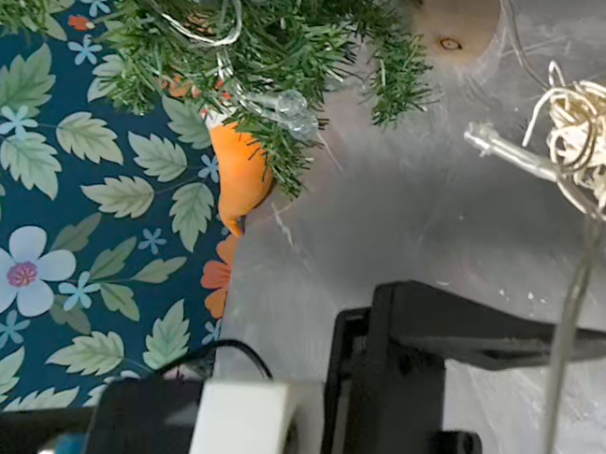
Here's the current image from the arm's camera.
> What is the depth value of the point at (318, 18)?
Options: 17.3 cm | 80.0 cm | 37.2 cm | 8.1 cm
37.2 cm
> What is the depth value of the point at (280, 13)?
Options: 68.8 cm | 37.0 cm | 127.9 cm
37.0 cm
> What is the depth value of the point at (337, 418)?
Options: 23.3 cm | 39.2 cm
23.3 cm
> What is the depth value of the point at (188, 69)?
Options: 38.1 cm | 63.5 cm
38.1 cm
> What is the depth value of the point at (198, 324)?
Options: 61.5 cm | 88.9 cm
88.9 cm
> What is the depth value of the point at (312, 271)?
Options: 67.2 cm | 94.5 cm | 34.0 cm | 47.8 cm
67.2 cm
